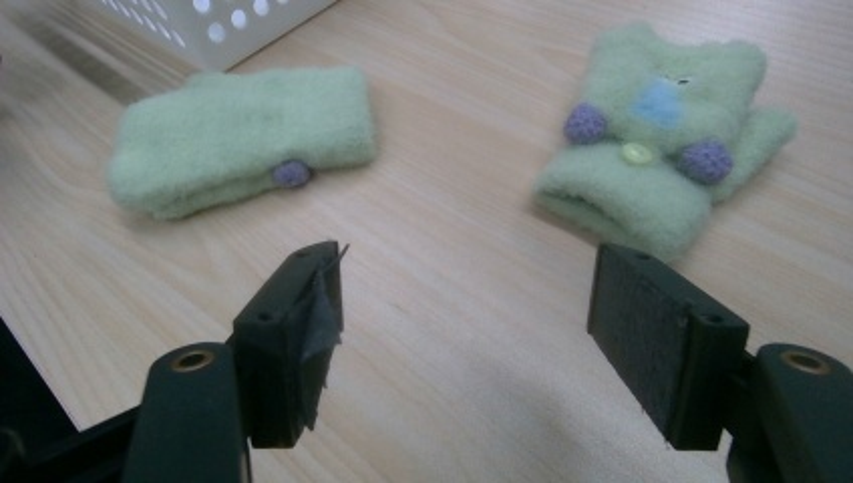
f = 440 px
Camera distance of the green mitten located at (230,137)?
17.8 centimetres
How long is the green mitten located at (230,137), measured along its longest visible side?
11.1 centimetres
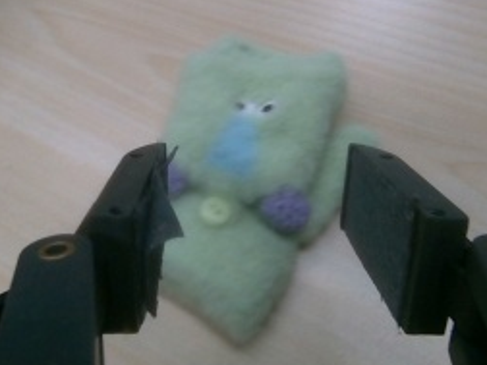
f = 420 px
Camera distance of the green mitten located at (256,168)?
15.0 centimetres
